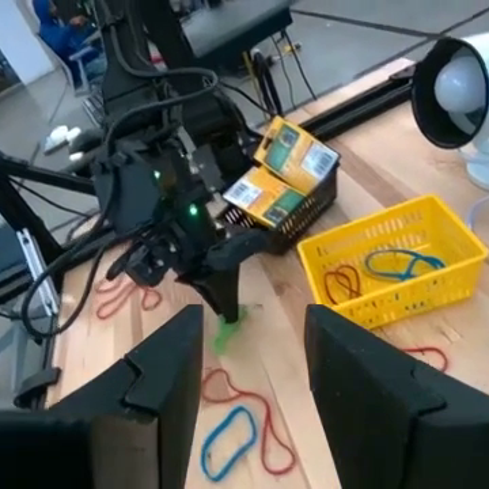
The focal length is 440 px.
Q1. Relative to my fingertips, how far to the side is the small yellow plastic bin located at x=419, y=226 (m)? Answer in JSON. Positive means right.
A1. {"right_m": 0.213}

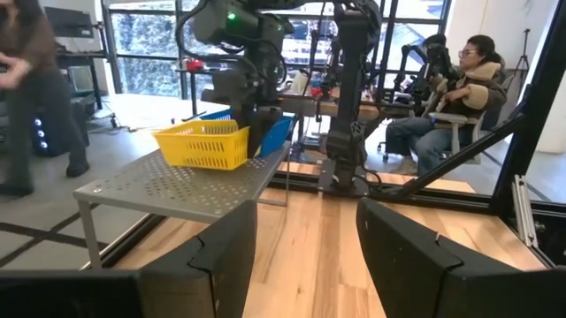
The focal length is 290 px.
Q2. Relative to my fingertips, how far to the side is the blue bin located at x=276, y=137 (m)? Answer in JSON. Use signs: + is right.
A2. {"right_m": -0.027}

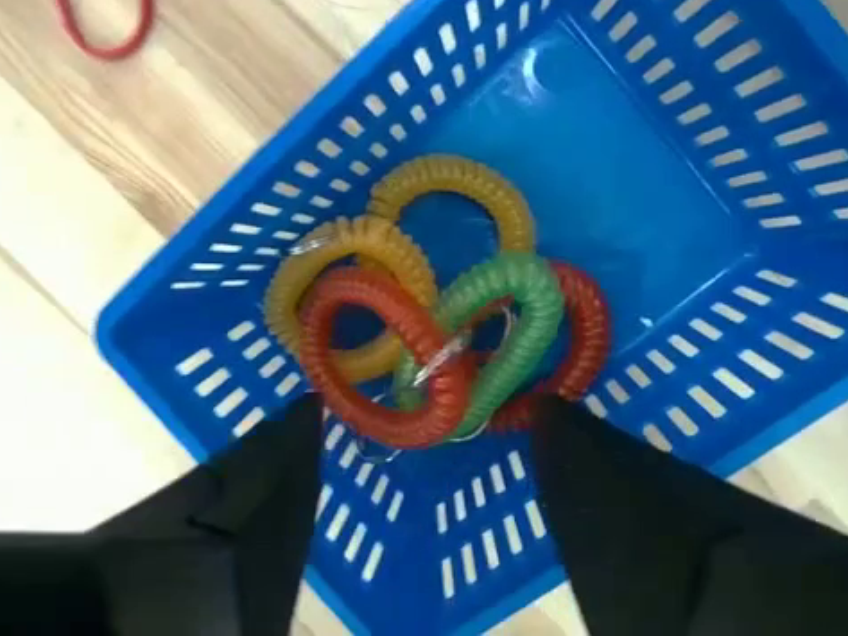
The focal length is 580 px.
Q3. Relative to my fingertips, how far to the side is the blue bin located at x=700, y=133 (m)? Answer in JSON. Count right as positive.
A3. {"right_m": 0.073}

